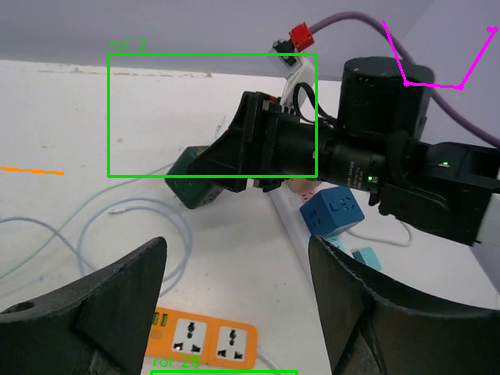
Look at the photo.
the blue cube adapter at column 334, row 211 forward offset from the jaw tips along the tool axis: 18 cm
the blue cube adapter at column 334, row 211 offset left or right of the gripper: right: 12 cm
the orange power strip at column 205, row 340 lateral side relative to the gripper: left
